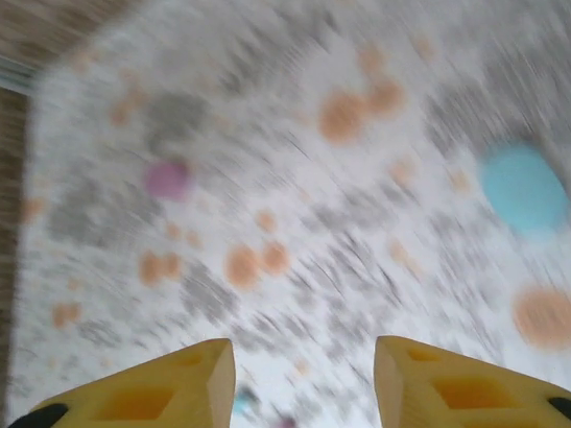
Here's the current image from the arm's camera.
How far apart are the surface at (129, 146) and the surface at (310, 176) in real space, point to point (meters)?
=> Roughly 0.302 m.
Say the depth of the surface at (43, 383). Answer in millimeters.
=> Roughly 609 mm.
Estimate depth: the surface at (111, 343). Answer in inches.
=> Roughly 20.5 in.
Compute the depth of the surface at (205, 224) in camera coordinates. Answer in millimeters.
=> Roughly 448 mm.
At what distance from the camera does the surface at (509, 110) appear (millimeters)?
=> Roughly 279 mm.
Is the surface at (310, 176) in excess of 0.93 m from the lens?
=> No.
